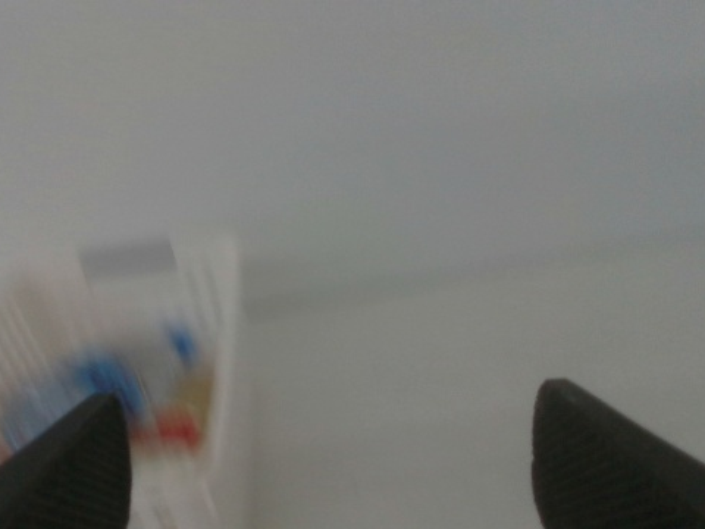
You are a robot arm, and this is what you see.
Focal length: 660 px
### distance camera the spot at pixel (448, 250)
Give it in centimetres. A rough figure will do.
That's 68 cm.

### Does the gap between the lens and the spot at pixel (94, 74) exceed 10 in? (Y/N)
Y.

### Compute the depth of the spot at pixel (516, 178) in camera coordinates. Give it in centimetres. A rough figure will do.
Its depth is about 66 cm.

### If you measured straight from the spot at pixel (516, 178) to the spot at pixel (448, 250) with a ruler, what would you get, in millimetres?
Just about 95 mm.

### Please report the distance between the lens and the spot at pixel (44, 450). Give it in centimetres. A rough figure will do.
9 cm, roughly.

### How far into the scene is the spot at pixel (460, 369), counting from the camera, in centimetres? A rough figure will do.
Estimated at 61 cm.

